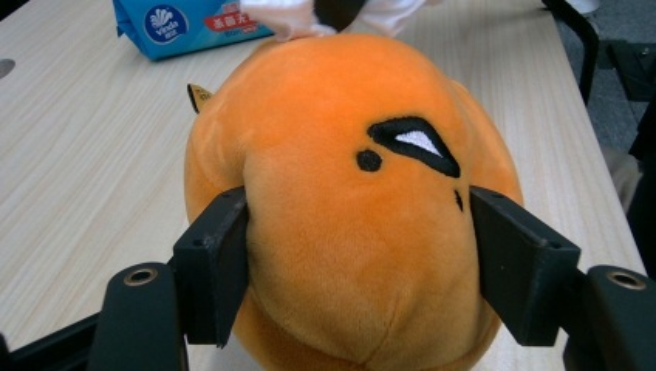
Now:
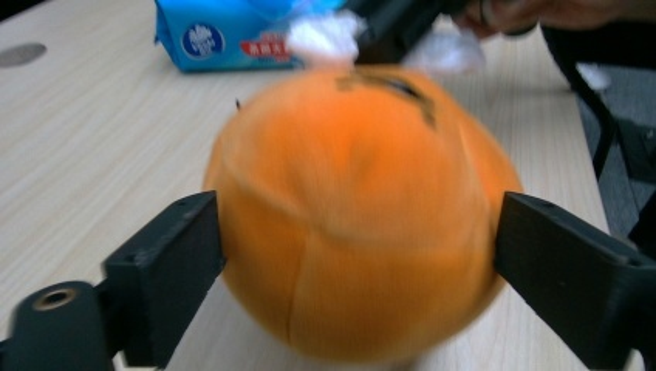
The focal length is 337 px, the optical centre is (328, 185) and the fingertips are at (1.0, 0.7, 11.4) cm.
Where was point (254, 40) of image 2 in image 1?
[217, 14]
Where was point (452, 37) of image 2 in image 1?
out of view
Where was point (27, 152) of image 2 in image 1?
[15, 164]
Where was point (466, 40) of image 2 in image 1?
out of view
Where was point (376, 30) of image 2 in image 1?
out of view
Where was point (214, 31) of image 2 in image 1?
[175, 12]
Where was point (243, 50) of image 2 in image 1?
[208, 26]
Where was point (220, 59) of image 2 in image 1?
[187, 40]
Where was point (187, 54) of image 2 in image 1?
[154, 41]
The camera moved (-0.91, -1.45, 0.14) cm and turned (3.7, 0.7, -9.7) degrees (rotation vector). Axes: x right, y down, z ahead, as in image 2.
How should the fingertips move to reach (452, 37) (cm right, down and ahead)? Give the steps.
Same point in image 1: out of view, so can't triangulate
Depth ≈ 14.0 cm
Right of the camera = (x - centre x) × depth / focal length = (452 - 328) × 14.0 / 337 = 5.2 cm
Down from the camera = (y - centre y) × depth / focal length = (37 - 185) × 14.0 / 337 = -6.1 cm
Offset = (right, down, depth) - fingertips = (5.2, -6.1, 14.0) - (1.0, 0.7, 11.4) = (4.2, -6.8, 2.6) cm
Would closing now pinch that exact spot? no
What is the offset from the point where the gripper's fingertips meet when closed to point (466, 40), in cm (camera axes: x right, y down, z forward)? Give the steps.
Same point in image 1: out of view, so can't triangulate
Depth ≈ 14.2 cm
Right of the camera = (x - centre x) × depth / focal length = (466 - 328) × 14.2 / 337 = 5.8 cm
Down from the camera = (y - centre y) × depth / focal length = (40 - 185) × 14.2 / 337 = -6.1 cm
Offset = (right, down, depth) - fingertips = (5.8, -6.1, 14.2) - (1.0, 0.7, 11.4) = (4.8, -6.8, 2.8) cm
Would closing now pinch that exact spot? no
